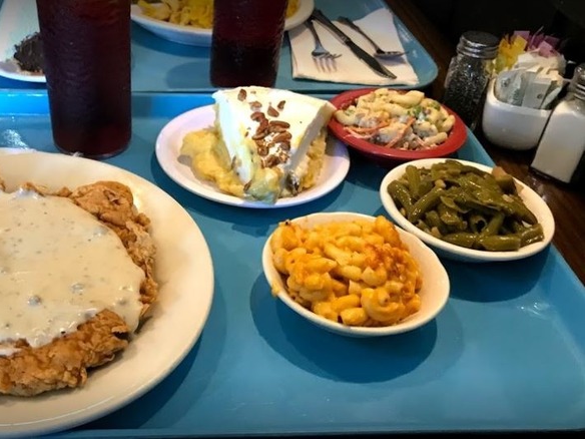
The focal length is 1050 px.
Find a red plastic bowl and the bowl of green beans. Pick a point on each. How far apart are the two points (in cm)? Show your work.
Red plastic bowl: at (393, 152), depth ≈ 88.3 cm
Bowl of green beans: at (467, 210), depth ≈ 80.5 cm
Offset in the image plane ≈ 6.5 cm
Depth offset = 88.3 - 80.5 = 7.8 cm
Total distance = sqrt(offset in the image plane^2 + depth offset^2) = sqrt(6.5^2 + 7.8^2) = 10.2 cm
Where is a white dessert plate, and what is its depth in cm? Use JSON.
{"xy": [210, 189], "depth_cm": 84.9}
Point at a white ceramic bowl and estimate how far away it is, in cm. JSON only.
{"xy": [419, 253], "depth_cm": 76.2}
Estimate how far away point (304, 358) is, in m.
0.721
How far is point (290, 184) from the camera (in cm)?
84.9
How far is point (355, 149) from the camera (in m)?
0.902
